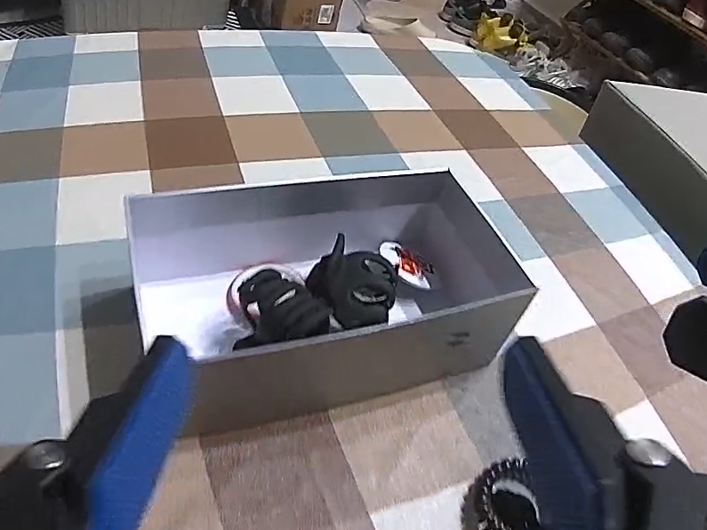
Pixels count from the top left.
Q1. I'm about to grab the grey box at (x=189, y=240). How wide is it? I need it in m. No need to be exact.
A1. 0.11

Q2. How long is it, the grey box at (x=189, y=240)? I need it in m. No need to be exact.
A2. 0.20

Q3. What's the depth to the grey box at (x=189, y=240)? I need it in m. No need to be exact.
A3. 0.27

